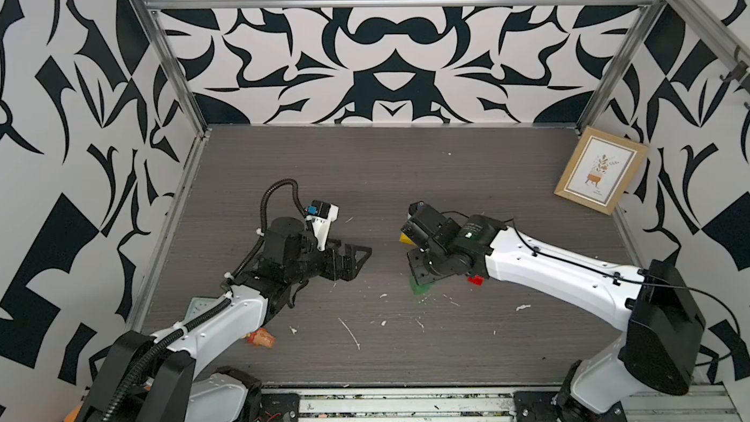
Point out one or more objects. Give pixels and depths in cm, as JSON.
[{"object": "wooden framed picture", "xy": [601, 171], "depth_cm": 101.4}, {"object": "aluminium base rail", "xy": [701, 411], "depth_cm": 77.5}]
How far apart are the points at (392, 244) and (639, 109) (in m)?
0.716
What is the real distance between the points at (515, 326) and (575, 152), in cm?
46.0
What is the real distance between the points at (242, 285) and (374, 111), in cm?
73.3
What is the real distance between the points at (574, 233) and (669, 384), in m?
0.624
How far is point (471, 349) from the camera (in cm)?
83.9
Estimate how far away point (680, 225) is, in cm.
88.3
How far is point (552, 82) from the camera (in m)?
1.165
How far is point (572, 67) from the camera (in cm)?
111.7
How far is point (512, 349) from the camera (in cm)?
84.3
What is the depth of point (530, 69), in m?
1.129
